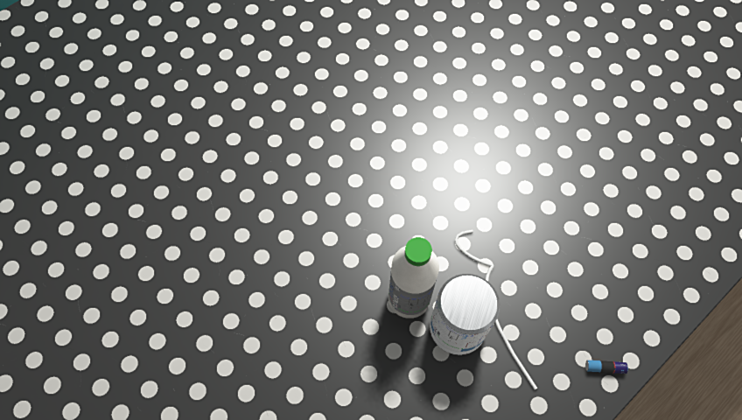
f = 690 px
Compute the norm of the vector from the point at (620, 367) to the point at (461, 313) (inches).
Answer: 9
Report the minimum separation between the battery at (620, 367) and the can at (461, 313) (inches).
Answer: 5
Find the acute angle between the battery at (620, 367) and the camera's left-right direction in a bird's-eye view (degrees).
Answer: 4
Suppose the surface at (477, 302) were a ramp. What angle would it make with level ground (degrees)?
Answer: 0
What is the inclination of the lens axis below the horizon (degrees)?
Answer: 65
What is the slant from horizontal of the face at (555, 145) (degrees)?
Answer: 0
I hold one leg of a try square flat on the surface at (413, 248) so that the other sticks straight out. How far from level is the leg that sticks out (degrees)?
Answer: 90
